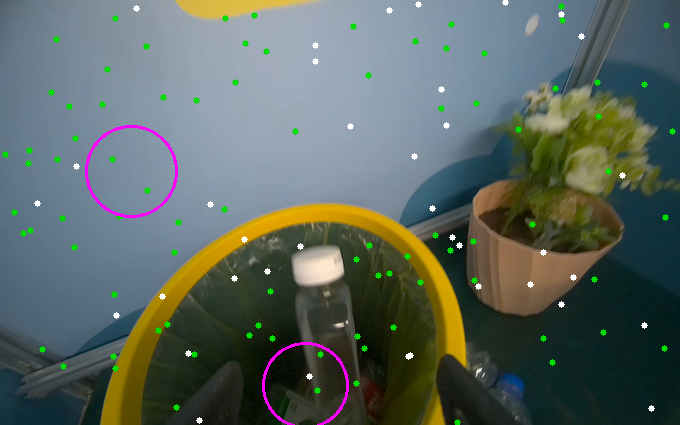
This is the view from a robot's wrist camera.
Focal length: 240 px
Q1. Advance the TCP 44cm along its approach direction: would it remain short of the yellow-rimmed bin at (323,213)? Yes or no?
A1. no

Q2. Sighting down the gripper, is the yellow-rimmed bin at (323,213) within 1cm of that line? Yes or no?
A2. no

